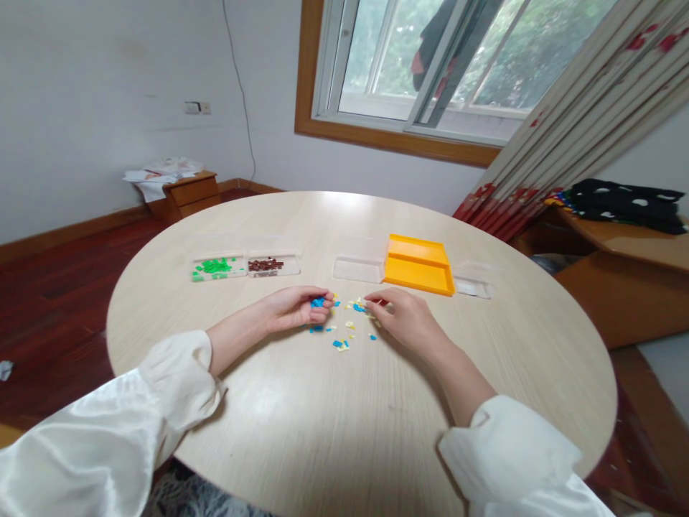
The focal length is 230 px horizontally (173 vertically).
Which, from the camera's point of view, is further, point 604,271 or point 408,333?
point 604,271

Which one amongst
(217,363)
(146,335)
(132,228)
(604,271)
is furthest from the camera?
(132,228)

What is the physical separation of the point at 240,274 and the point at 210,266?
5.9cm

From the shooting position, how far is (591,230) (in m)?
1.175

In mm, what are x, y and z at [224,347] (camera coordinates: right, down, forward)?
(-129, 127, 228)

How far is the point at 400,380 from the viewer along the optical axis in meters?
0.295

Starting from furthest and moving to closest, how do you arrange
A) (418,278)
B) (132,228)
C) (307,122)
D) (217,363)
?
(307,122), (132,228), (418,278), (217,363)

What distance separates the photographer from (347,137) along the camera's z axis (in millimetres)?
1640

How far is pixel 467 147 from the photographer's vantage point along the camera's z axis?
151.0 cm

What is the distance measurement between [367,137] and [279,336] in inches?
72.23

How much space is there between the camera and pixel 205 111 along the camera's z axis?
1591mm

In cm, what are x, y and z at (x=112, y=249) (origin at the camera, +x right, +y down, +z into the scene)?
(-150.3, -7.5, 128.2)

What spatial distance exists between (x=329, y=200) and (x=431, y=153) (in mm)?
1346

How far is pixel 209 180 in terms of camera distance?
1.531 meters

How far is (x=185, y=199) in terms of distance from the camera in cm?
143.7

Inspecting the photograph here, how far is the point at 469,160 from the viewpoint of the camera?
5.386 feet

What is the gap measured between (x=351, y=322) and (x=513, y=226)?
182.5cm

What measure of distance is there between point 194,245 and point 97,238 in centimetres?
155.6

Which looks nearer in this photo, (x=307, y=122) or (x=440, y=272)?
(x=440, y=272)

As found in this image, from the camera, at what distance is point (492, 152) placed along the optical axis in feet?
5.021

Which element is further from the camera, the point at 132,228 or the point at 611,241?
the point at 132,228

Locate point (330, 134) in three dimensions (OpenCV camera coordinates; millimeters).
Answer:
(-112, -1175, 1652)

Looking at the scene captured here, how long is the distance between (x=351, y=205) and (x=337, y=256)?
0.996ft
